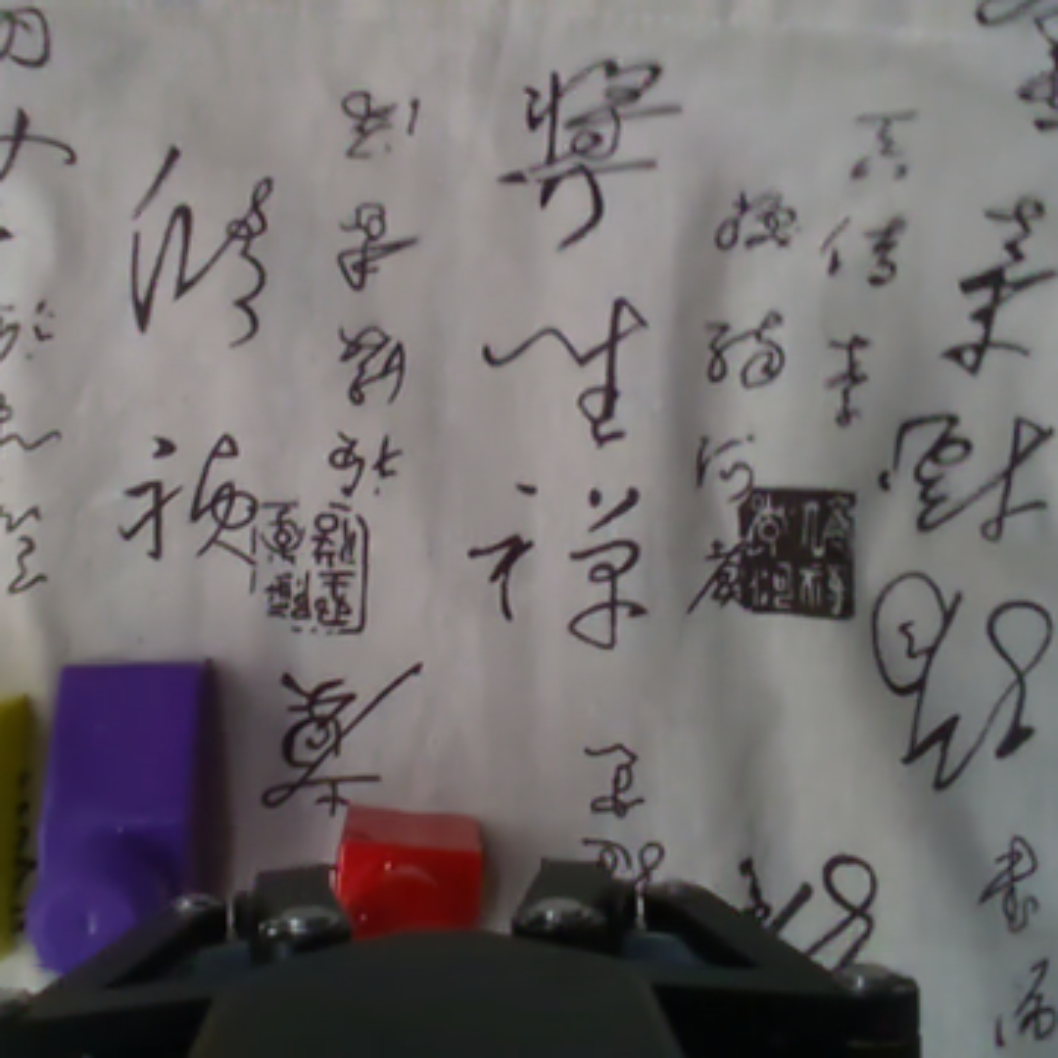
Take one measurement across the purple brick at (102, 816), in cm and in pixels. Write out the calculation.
Actual size: about 3.3 cm
Edges: (41, 814), (199, 821)
Apparent size = sqrt((199 - 41)^2 + (821 - 814)^2) = 158 px
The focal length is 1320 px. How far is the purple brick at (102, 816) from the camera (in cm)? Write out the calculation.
Distance from the camera = focal length * actual size / apparent size = 1320 * 3.3 / 158 = 27.6 cm
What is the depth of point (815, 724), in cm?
32.0
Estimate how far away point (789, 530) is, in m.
0.320
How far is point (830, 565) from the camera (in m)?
0.320
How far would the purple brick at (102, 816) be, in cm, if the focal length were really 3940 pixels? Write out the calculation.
Distance from the camera = focal length * actual size / apparent size = 3940 * 3.3 / 158 = 82.3 cm
